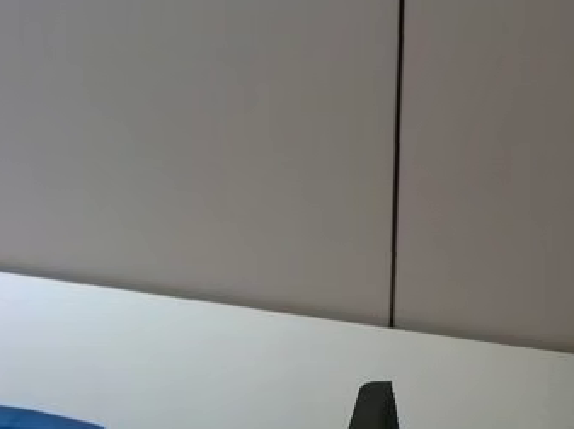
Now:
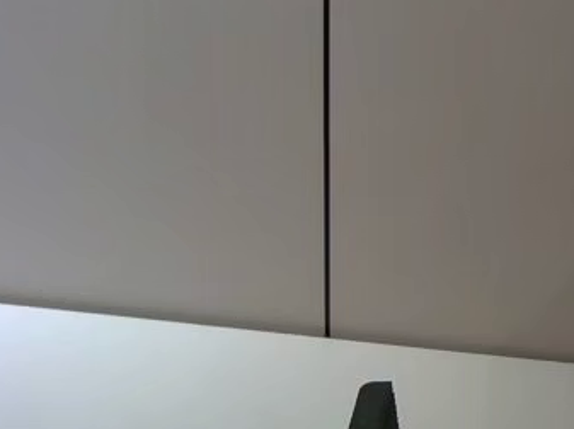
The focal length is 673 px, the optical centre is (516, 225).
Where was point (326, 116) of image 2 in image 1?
[396, 109]
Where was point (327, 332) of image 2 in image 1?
[392, 323]
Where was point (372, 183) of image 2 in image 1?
[439, 176]
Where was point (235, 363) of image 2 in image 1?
[303, 351]
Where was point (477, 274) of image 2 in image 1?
[542, 270]
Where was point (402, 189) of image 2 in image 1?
[470, 183]
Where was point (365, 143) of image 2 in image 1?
[434, 137]
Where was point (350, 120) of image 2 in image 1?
[419, 113]
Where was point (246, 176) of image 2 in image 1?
[316, 167]
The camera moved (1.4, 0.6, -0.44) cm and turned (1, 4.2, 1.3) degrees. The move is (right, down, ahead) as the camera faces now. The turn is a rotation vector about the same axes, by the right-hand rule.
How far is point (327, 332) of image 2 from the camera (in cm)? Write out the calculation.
In image 1: (392, 323)
Lens distortion: small
Without the rotation = (392, 323) rotated by (-1, -4.2, -1.3) degrees = (342, 340)
Parallax in x = 342 − 327 = 15 px
Pixels from centre = 342 − 516 = -174 px
Depth = (focal length × move right − pixels from centre × move ahead) / parallax = (673 × 1.4 − (-174) × (-0.44)) / 15 = (942.2 − 76.56) / 15 = 865.64 / 15 = 57.7 cm
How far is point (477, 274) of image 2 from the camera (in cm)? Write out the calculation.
In image 1: (542, 270)
Lens distortion: small
Without the rotation = (542, 270) rotated by (-1, -4.2, -1.3) degrees = (494, 282)
Parallax in x = 494 − 477 = 17 px
Pixels from centre = 494 − 516 = -22 px
Depth = (focal length × move right − pixels from centre × move ahead) / parallax = (673 × 1.4 − (-22) × (-0.44)) / 17 = (942.2 − 9.68) / 17 = 932.52 / 17 = 54.9 cm
